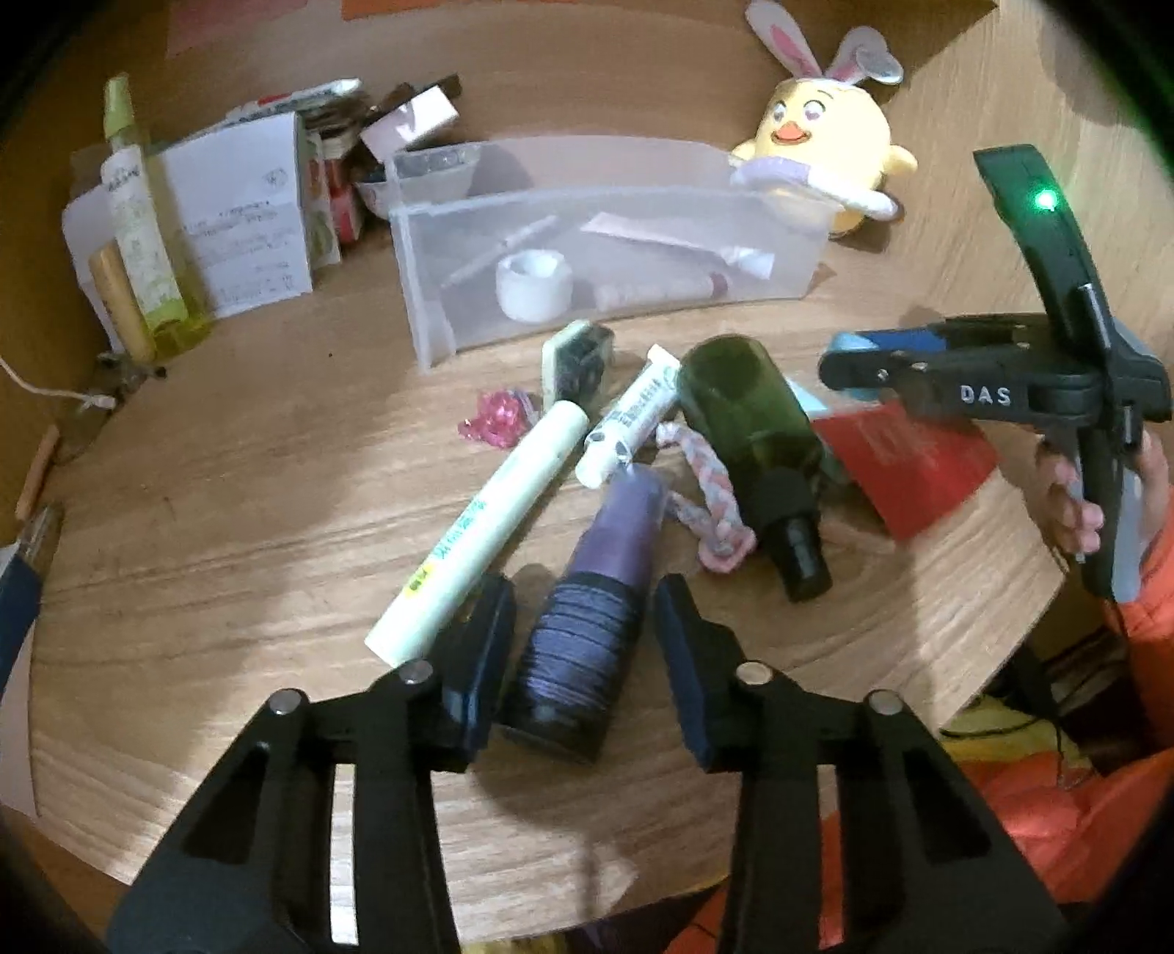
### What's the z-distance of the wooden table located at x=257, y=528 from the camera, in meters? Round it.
The depth is 0.14 meters.

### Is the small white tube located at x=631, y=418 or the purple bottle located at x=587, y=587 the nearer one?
The purple bottle is closest.

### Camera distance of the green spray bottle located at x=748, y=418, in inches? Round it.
The green spray bottle located at x=748, y=418 sits about 5 inches away.

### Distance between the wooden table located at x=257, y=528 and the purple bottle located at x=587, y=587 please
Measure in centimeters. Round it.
Roughly 13 centimeters in a straight line.

